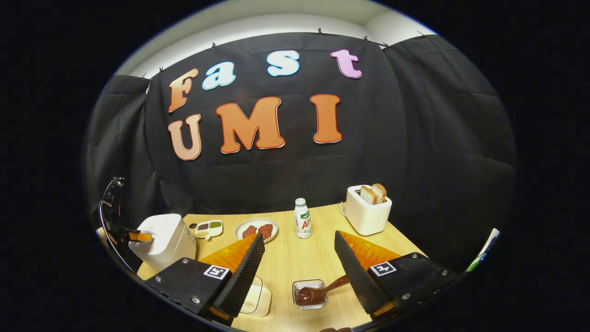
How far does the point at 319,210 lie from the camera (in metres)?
0.72

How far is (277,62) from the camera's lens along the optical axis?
0.62 meters

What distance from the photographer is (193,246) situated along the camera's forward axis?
0.40 meters

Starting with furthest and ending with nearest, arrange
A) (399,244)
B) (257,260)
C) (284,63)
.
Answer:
(284,63) → (399,244) → (257,260)

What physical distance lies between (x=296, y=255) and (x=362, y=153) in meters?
0.68

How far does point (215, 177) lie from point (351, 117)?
2.896 feet

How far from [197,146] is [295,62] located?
0.80m

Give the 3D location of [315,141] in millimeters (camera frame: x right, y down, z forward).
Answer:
(100, -163, 762)

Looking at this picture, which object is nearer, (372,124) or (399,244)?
(399,244)

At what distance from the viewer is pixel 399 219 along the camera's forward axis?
2.663 feet

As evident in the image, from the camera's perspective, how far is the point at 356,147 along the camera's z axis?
0.78 metres

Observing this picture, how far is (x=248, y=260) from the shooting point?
87 mm

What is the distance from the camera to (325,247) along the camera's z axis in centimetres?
44.5

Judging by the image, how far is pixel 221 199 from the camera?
0.84m

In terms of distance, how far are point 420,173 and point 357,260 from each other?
893 mm

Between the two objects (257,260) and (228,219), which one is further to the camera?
(228,219)

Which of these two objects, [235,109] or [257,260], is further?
[235,109]

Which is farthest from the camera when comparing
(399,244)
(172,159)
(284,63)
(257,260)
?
(172,159)

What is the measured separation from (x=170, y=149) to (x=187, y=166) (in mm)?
214

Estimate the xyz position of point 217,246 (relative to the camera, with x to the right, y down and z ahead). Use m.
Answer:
(-0.332, 0.369, 0.480)

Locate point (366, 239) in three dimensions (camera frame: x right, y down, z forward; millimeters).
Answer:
(254, 288, 435)

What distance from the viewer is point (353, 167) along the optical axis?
2.654ft

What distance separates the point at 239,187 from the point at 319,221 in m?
0.50
